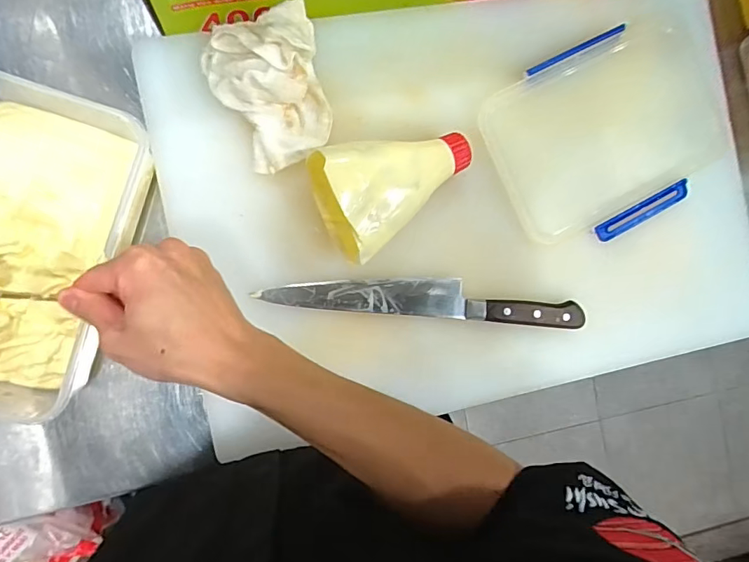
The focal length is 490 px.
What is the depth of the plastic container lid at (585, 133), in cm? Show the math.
Opposite edges: (496, 171), (703, 67)
Physical span parallel to the image plane ≈ 23.0 cm
Span in the image = √((703 - 496)² + (171 - 67)²) = 232 px
Distance from the camera = focal length × physical span / span in the image = 490 × 23.0 / 232 = 48.6 cm
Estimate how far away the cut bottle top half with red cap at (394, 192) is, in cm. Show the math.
Opposite edges: (306, 160), (471, 160)
Physical span parallel to the image plane ≈ 14.5 cm
Span in the image = 471 - 306 = 165 px
Distance from the camera = focal length × physical span / span in the image = 490 × 14.5 / 165 = 43.1 cm
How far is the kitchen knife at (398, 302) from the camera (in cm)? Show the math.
Opposite edges: (258, 291), (585, 317)
Physical span parallel to the image plane ≈ 31.4 cm
Span in the image = √((585 - 258)² + (317 - 291)²) = 328 px
Distance from the camera = focal length × physical span / span in the image = 490 × 31.4 / 328 = 46.9 cm
